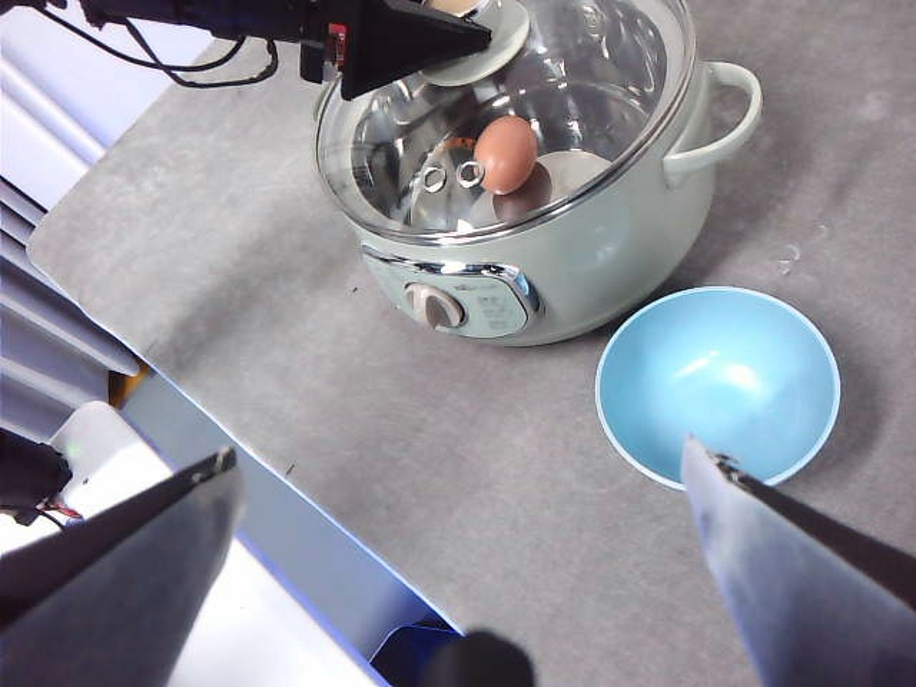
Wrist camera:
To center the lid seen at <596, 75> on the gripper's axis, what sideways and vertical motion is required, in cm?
The sideways and vertical offset from the gripper's axis to the lid seen at <596, 75> is 8.9 cm to the right and 8.2 cm up.
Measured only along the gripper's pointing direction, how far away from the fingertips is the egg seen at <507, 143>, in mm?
The remaining forward travel before the fingers are even with the egg seen at <507, 143> is 338 mm.
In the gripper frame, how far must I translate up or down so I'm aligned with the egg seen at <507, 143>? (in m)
The up/down move of the end effector in its own frame that lines it up with the egg seen at <507, 143> is 0.039 m up.
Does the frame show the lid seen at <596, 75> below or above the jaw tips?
The lid seen at <596, 75> appears above the jaw tips in the frame.
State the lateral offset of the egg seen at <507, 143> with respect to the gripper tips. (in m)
For the fingers to line up with the egg seen at <507, 143>, the hand should shift 0.026 m to the right.
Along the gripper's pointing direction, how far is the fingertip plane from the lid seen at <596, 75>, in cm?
In the pointing direction, the distance still to close between the jaws and the lid seen at <596, 75> is 36.9 cm.
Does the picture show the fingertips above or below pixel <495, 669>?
In the picture, the fingertips are above pixel <495, 669>.
